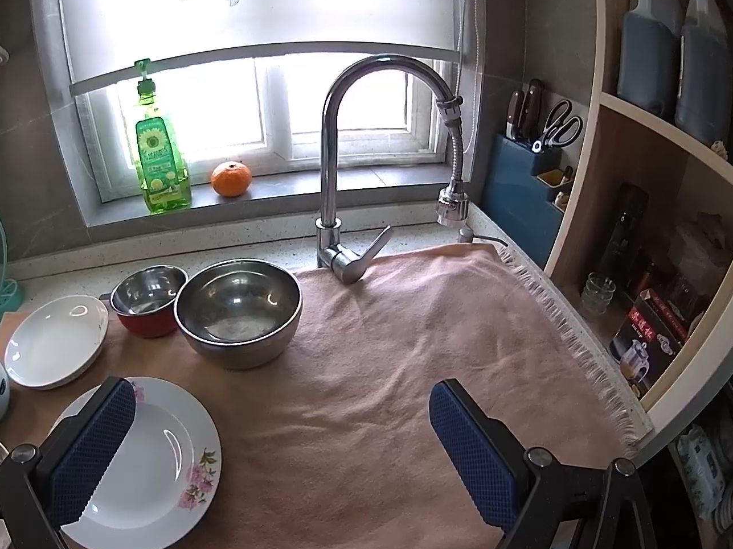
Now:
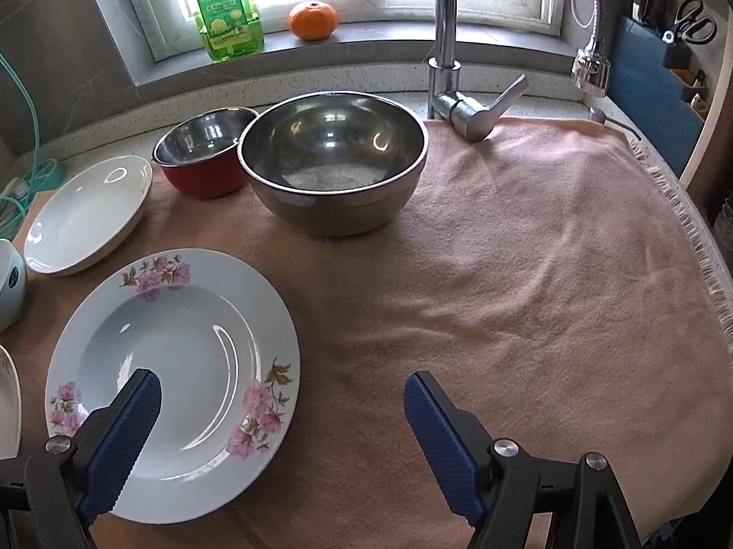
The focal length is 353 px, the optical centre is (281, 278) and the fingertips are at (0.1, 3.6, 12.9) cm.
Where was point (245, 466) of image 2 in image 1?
[190, 514]
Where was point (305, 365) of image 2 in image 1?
[224, 452]
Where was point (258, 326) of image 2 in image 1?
[192, 429]
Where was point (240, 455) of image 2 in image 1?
[187, 508]
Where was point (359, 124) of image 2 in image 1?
[257, 285]
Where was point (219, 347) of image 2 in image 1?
[167, 443]
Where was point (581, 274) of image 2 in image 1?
[427, 374]
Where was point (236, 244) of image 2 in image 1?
[173, 374]
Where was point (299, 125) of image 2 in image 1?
[215, 288]
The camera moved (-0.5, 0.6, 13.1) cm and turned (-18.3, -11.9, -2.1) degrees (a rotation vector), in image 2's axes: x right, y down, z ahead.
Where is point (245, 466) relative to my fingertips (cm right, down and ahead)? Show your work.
Same point in image 1: (190, 514)
Lens distortion: too large to triangulate
Depth by eye: about 17.6 cm
Right of the camera: about -2.0 cm
Down from the camera: about 10.5 cm
From the fingertips = (right, down, depth) - fingertips = (-2.0, 10.5, 17.6) - (0.1, 3.6, 12.9) = (-2.1, 6.9, 4.7) cm
Between the fingers? no
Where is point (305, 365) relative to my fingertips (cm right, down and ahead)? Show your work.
Same point in image 1: (224, 452)
Lens distortion: too large to triangulate
Depth by eye: about 22.6 cm
Right of the camera = (x - centre x) * depth / focal length = (305 - 281) * 22.6 / 353 = 1.5 cm
Down from the camera = (y - centre y) * depth / focal length = (365 - 278) * 22.6 / 353 = 5.6 cm
From the fingertips = (right, down, depth) - fingertips = (1.5, 5.6, 22.6) - (0.1, 3.6, 12.9) = (1.4, 2.0, 9.7) cm
Between the fingers? no
